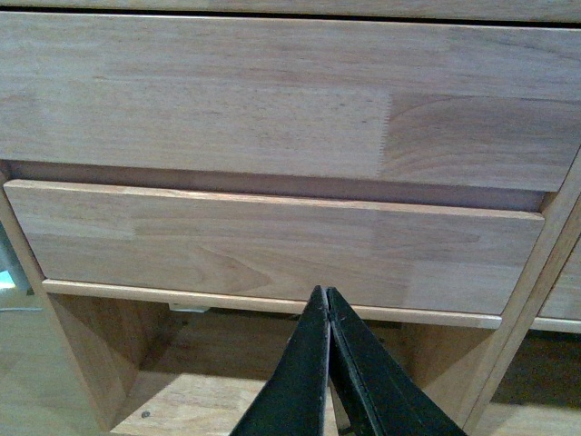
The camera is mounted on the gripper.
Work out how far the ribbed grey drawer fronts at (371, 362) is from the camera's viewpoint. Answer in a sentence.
No ribbed grey drawer fronts in view, so I can't say.
Tell me the distance from the viewpoint to point (30, 43). Answer in a sentence.
Point (30, 43) has a depth from the camera of 29.5 cm.
Which is the more faraway one, point (527, 174) or the drawer fronts at (273, 246)? Answer in a sentence.
Depth comparison of point (527, 174) and the drawer fronts at (273, 246): the farther is the drawer fronts at (273, 246).
How far does the camera sit from point (238, 298)? Answer in a sentence.
The estimated depth of point (238, 298) from the camera is 42.7 cm.
